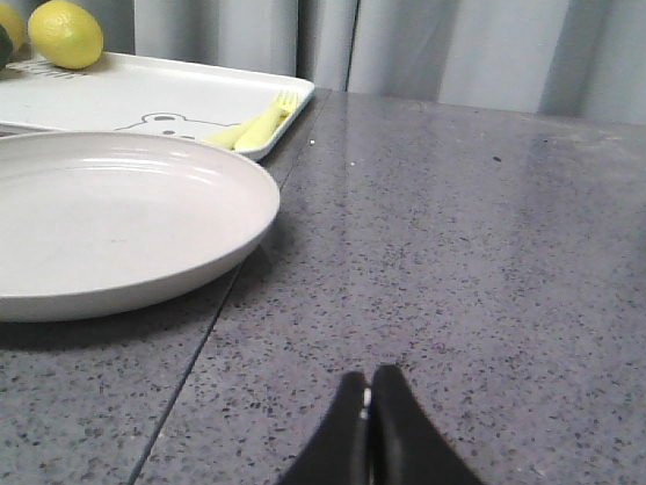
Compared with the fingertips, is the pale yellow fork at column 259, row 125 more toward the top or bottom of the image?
The pale yellow fork at column 259, row 125 is closer to the top edge than the fingertips.
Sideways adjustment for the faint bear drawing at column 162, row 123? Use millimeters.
Around 173 millimeters to the left.
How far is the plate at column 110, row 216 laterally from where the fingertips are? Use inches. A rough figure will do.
That's 6 inches to the left.
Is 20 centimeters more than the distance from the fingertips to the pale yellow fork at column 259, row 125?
No.
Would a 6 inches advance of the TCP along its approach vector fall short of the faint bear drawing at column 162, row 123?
Yes.
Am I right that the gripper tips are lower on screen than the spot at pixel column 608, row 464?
No.
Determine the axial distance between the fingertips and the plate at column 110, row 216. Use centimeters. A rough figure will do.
I'd say 21 centimeters.
